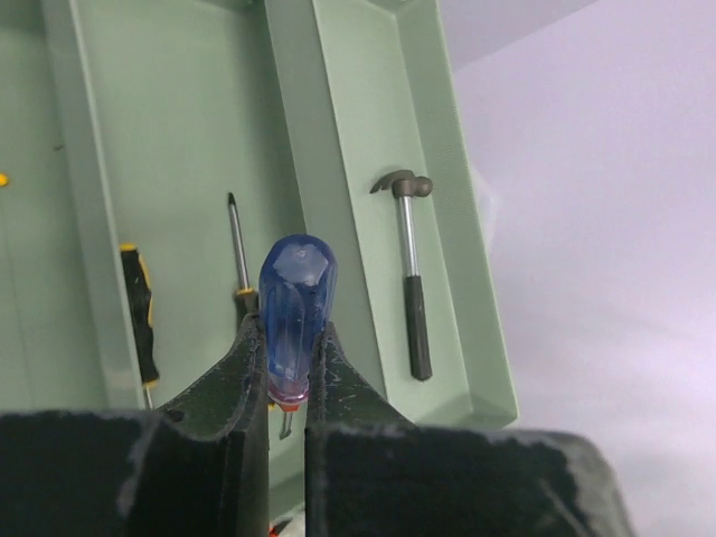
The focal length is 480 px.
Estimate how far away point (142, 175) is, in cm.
30.9
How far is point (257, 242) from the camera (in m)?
0.36
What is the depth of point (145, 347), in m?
0.28
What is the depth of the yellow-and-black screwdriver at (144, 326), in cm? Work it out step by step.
Real span ≈ 8.5 cm
Opposite edges: (131, 244), (154, 385)
Span in pixels = sqrt((154 - 131)^2 + (385 - 244)^2) = 143 px
Distance = focal length * real span / span in pixels = 480 * 8.5 / 143 = 28.5 cm
